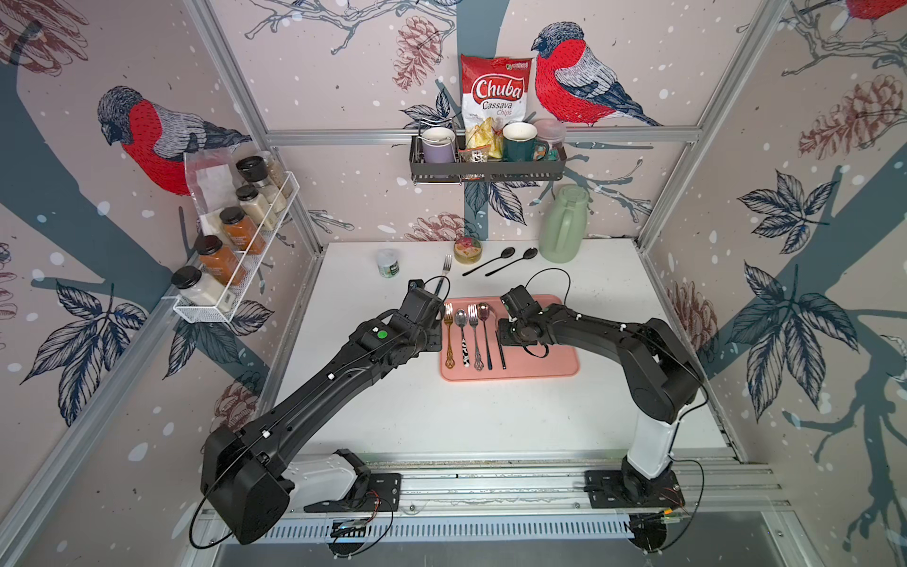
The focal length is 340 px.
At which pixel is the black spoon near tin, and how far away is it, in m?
(509, 251), 1.203 m
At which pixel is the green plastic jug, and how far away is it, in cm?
(562, 233), 102.2 cm
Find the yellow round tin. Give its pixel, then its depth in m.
(467, 250), 1.170 m
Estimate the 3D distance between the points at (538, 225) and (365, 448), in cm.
87.9
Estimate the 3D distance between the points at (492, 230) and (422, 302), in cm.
71.9
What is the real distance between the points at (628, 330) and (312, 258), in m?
1.102
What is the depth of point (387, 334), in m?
0.536
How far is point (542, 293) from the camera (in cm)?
90.7
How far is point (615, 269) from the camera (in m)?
1.164
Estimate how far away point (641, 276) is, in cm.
115.5
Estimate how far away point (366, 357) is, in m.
0.502
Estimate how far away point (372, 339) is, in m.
0.533
